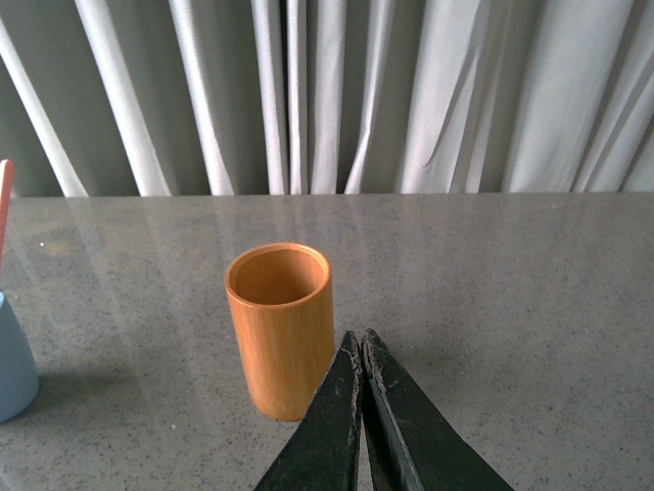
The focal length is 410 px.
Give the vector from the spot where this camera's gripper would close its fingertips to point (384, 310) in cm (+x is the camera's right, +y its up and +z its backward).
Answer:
(5.7, -4.6, -35.9)

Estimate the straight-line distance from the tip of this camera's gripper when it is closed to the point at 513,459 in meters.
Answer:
0.29

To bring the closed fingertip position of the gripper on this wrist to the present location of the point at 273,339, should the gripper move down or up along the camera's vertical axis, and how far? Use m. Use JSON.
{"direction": "down", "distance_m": 0.041}

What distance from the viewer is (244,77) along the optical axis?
2.061ft

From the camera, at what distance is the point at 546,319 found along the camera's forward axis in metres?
0.44

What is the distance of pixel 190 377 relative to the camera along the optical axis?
1.270 ft

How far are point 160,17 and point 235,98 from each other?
14.7cm

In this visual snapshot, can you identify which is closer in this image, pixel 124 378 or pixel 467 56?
pixel 124 378

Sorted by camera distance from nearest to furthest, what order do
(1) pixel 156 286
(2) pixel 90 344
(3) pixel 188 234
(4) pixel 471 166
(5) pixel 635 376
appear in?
(5) pixel 635 376 < (2) pixel 90 344 < (1) pixel 156 286 < (3) pixel 188 234 < (4) pixel 471 166

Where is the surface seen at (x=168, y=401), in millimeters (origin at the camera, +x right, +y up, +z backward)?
(-144, -137, -366)

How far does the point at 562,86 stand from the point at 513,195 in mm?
178

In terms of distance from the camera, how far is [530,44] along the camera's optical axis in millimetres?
587

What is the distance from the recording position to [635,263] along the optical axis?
0.52 meters

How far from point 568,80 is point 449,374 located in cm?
46.6

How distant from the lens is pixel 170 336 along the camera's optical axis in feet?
1.42

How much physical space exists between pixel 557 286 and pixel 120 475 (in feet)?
1.61

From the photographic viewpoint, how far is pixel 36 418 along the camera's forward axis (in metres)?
0.35

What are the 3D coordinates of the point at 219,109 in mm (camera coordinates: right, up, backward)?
(-167, 217, -629)

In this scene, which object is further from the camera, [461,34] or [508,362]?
[461,34]

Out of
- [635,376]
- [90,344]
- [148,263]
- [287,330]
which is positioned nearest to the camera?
[287,330]

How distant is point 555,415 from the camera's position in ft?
1.13

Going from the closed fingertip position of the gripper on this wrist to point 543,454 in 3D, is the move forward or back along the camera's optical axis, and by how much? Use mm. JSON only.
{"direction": "forward", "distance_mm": 218}

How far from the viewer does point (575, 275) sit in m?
0.50

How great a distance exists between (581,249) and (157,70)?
2.203 feet

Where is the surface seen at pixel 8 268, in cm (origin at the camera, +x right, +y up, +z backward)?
(-42.8, -2.5, -54.2)

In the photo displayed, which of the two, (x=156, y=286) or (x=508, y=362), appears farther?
(x=156, y=286)

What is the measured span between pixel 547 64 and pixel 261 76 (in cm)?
41.4
